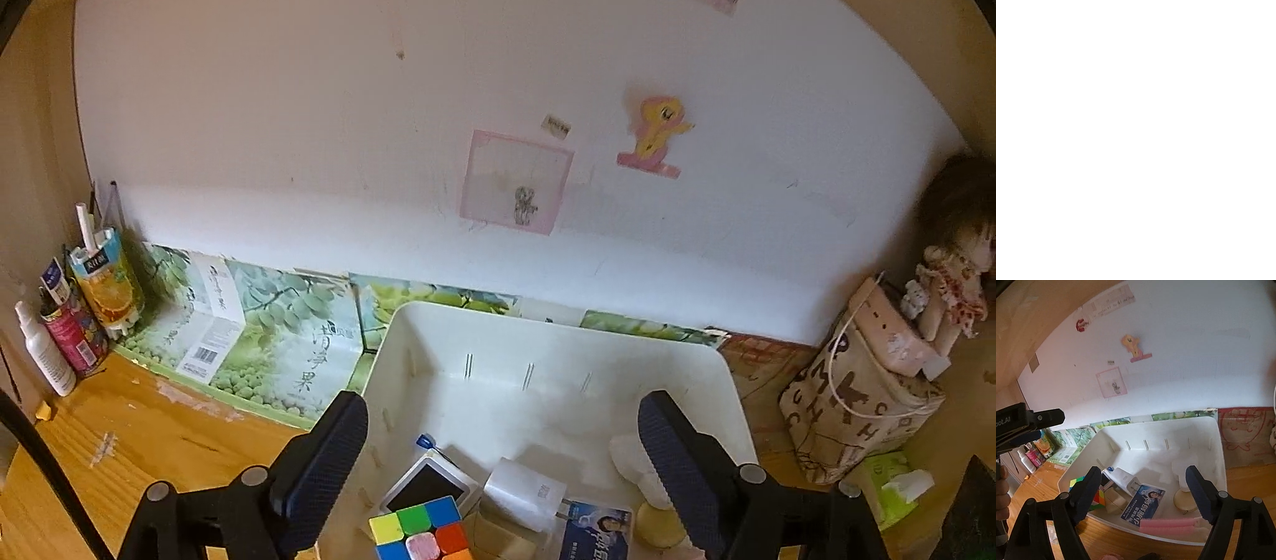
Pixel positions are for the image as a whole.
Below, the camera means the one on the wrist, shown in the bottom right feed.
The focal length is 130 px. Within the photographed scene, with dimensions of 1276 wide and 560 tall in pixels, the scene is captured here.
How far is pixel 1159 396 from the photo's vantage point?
29.4 cm

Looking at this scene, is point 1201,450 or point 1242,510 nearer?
point 1242,510

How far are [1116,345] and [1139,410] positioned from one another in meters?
0.167

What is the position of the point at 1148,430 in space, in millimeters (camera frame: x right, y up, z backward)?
(32, -26, -335)

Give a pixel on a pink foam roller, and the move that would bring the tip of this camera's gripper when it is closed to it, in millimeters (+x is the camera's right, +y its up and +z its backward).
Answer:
(1167, 524), offset (34, -97, -15)

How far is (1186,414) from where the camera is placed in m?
0.283

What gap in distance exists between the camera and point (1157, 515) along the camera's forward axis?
189mm

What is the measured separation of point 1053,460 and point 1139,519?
0.522 metres

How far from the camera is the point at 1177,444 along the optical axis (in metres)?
0.321

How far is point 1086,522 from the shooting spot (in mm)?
216

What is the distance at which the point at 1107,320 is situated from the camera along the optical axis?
23.3 cm

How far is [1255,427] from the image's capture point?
230mm

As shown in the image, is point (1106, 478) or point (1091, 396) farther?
point (1091, 396)

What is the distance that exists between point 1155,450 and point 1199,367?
0.239 metres

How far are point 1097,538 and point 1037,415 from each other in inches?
9.83

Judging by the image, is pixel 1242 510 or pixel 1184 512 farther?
pixel 1184 512

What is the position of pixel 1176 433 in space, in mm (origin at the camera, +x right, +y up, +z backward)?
(97, -31, -306)

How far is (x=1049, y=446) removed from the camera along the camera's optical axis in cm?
54.8
